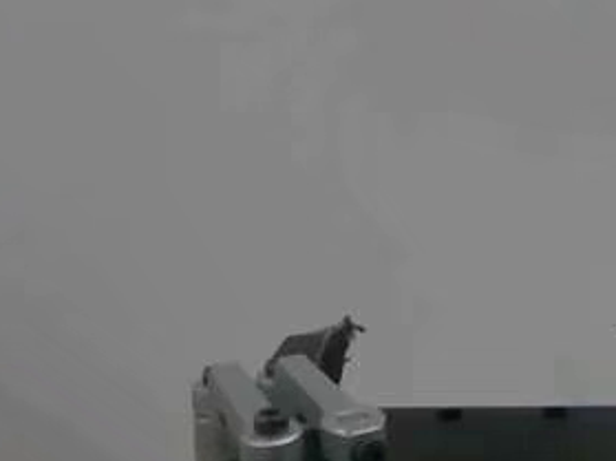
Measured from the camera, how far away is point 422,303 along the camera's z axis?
2.024ft

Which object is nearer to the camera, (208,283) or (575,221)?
(575,221)

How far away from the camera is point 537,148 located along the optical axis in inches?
22.43

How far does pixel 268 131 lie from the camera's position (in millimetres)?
592

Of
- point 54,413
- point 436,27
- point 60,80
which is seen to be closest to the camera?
point 436,27

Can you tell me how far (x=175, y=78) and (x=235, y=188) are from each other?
0.321 ft

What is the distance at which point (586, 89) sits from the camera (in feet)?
1.81

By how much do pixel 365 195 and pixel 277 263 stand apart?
0.305ft

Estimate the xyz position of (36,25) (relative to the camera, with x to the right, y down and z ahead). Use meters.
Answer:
(-0.204, -0.158, 0.592)

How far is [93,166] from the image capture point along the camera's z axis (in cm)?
61.5

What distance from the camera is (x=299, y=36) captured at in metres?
0.57

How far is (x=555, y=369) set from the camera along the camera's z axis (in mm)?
622

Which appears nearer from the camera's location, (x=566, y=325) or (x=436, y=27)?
(x=436, y=27)

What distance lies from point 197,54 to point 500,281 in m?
0.31

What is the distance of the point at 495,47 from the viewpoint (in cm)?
55.2

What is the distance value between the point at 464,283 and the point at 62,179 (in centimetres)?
33.4

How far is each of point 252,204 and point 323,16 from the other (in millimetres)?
161

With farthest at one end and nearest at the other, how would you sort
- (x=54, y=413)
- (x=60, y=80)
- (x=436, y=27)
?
1. (x=54, y=413)
2. (x=60, y=80)
3. (x=436, y=27)

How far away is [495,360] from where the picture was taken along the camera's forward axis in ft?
2.05

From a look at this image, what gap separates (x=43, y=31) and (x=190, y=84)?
117mm

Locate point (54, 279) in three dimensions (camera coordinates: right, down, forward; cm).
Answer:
(-20.0, 3.7, 64.3)

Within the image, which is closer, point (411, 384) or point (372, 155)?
point (372, 155)

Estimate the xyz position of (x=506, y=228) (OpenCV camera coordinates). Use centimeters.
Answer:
(16.5, -0.1, 59.1)
